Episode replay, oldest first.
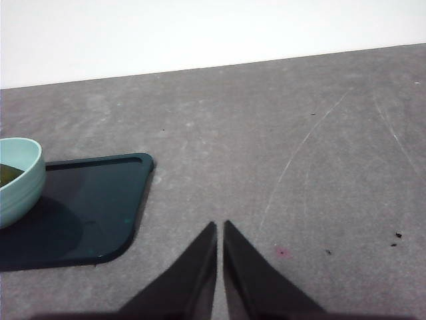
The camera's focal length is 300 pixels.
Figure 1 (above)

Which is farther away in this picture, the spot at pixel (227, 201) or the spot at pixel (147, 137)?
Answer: The spot at pixel (147, 137) is further.
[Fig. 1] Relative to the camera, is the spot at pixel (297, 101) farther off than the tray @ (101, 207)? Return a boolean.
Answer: true
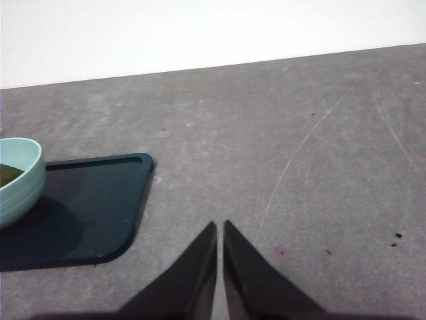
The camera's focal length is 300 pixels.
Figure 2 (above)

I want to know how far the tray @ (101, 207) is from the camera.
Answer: That's 31.2 cm.
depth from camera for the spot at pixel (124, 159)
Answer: Maybe 38.1 cm.
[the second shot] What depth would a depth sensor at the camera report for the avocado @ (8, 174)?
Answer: It's about 29.7 cm away.
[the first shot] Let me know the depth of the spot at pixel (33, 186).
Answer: Looks like 28.7 cm.
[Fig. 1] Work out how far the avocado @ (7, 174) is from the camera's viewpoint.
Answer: Its depth is about 29.7 cm.
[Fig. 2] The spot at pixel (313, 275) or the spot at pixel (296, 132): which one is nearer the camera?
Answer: The spot at pixel (313, 275) sits closer.
